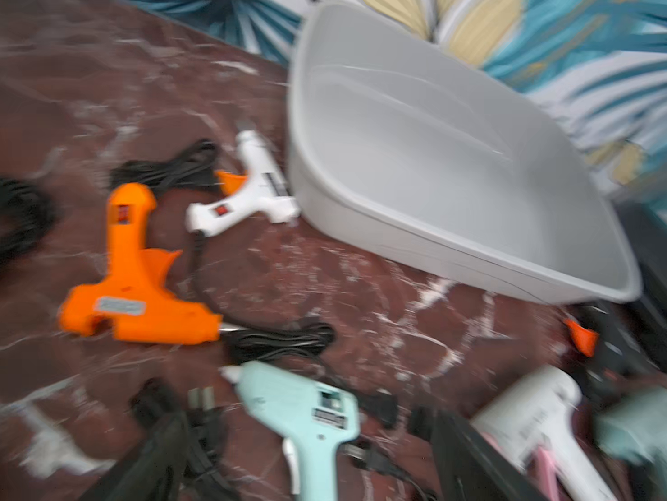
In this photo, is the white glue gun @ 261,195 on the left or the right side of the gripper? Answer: left
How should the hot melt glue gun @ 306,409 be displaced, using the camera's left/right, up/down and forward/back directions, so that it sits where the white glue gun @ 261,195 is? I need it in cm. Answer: 4.5 cm to the left, then 16.4 cm up, then 7.1 cm forward
